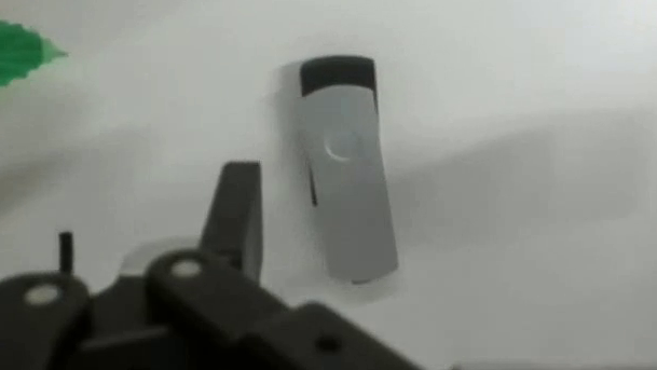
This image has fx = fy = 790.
**what is distance of pixel <643, 17> to the camera
Answer in inches. Answer in JSON.**
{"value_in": 7.6}

**In this picture, how far from the camera is pixel <446, 70>? Answer in inches. Answer in JSON.**
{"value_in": 7.9}

**Need depth of pixel <319, 287> from the camera. Answer in inches. Answer in JSON.**
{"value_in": 8.7}

**How far does pixel <19, 246> lie from the point of view of this shot? Answer in inches. Answer in JSON.**
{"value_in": 8.7}

**Find the distance between pixel <32, 208> and the camera. Answer in inches. Answer in JSON.**
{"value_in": 8.5}

**depth of pixel <315, 149>
Answer in inches. Answer in JSON.**
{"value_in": 7.9}

**How far is pixel <441, 248> from me, looking through this camera? Answer in inches. Answer in JSON.**
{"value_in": 8.5}

**How far is pixel <446, 70> located from pixel <643, 17>? Answer in inches. Answer in JSON.**
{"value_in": 2.0}

